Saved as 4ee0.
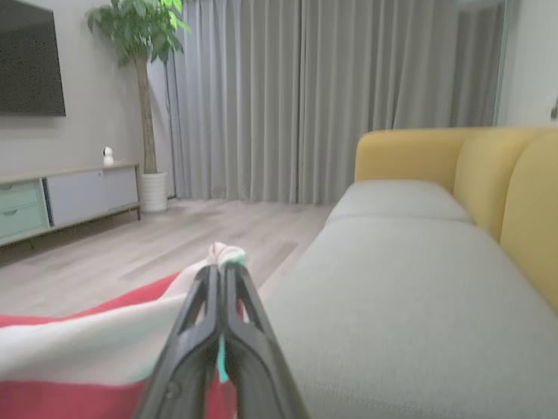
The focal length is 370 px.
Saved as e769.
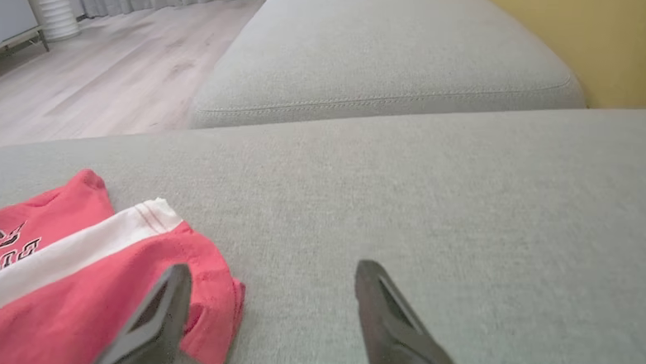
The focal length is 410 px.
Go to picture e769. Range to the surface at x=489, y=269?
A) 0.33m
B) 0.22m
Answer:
B) 0.22m
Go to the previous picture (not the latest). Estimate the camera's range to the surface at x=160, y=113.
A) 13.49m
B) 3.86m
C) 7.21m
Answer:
B) 3.86m
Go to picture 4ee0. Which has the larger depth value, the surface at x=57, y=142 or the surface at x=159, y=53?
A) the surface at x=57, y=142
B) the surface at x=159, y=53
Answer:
B) the surface at x=159, y=53
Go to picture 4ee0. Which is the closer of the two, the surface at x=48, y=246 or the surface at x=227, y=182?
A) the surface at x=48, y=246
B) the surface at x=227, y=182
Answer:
A) the surface at x=48, y=246
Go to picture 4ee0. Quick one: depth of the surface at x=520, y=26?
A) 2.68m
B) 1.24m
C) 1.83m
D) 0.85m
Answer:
A) 2.68m
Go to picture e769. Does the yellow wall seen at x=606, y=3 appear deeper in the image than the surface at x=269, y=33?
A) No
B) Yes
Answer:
A) No
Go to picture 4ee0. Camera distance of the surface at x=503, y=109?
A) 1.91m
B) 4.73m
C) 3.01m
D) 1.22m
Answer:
C) 3.01m
